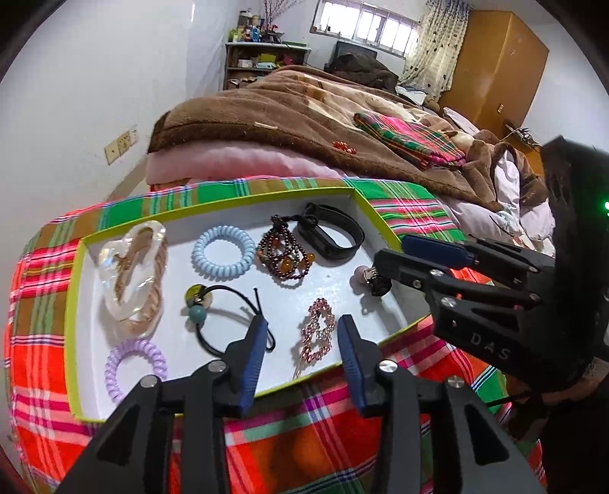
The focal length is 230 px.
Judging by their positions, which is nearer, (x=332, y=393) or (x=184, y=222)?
(x=332, y=393)

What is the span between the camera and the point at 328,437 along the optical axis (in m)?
0.121

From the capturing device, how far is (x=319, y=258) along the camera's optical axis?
207 millimetres

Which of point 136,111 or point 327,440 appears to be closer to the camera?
point 327,440

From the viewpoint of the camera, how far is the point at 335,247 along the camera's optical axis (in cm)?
19.8

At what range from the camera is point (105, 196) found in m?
0.730

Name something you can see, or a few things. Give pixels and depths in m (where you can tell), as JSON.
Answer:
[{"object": "black wristband", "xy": [331, 236]}, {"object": "pink rhinestone clip", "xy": [318, 334], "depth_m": 0.164}, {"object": "brown blanket", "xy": [267, 110], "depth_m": 0.383}, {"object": "folded plaid cloth", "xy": [411, 141], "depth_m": 0.527}, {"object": "pale blue coil tie", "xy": [223, 253]}, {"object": "purple coil tie", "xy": [135, 369]}]

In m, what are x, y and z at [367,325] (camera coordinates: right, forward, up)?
(0.053, 0.177, -0.050)

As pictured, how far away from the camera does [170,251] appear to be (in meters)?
0.184

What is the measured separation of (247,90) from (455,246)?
1.801 feet

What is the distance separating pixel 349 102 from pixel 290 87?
0.261 metres

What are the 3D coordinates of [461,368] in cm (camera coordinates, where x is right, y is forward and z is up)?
(14.7, 16.1, -9.7)

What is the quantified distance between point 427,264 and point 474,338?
5.8cm

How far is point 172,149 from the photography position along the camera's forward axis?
324 mm

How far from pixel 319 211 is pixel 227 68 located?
216.1 centimetres

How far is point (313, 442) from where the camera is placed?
0.386 feet

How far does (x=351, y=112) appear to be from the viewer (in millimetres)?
675

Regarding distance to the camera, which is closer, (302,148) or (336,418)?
(336,418)
